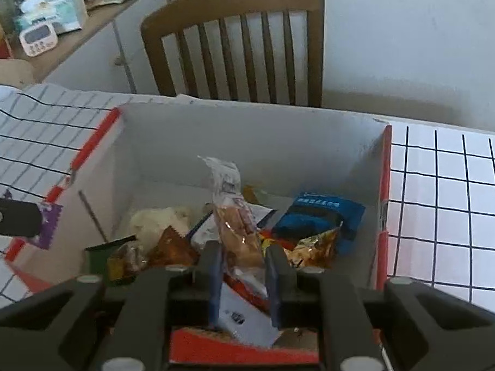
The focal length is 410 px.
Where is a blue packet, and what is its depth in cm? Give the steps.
Pixel: (311, 215)
Edges: (286, 212), (356, 230)
Span in the image = √((356 - 286)² + (230 - 212)²) = 72 px
Actual span ≈ 6.7 cm
Depth = focal length × actual span / span in the image = 410 × 6.7 / 72 = 38.2 cm
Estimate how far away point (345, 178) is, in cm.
39.1
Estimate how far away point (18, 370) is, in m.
0.051
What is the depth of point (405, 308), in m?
0.075
